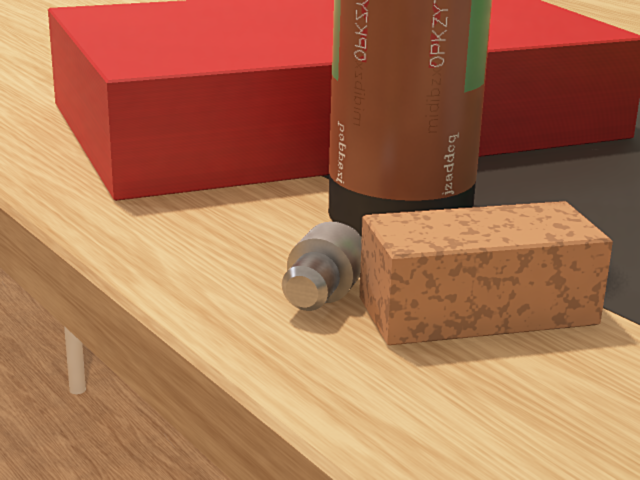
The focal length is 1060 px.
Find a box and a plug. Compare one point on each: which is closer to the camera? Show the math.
Box: pixel (272, 86), depth: about 37.8 cm
Plug: pixel (322, 266), depth: about 29.2 cm
Comparison: 29.2 < 37.8
Answer: plug
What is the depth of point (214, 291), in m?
0.31
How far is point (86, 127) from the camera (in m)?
0.41
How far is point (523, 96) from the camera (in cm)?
42.1
